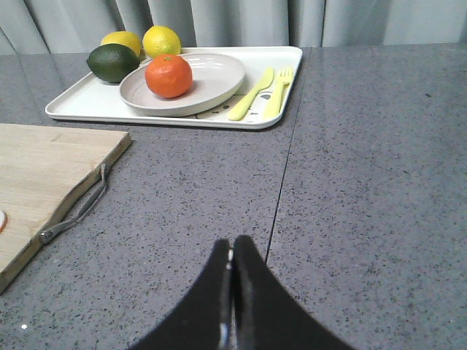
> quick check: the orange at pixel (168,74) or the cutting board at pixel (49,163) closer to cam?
Closer: the cutting board
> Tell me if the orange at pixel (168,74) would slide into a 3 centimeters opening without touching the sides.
nope
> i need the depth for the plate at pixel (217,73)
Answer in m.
Somewhere near 0.617 meters.
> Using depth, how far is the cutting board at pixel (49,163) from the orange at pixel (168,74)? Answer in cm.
20.6 centimeters or so.
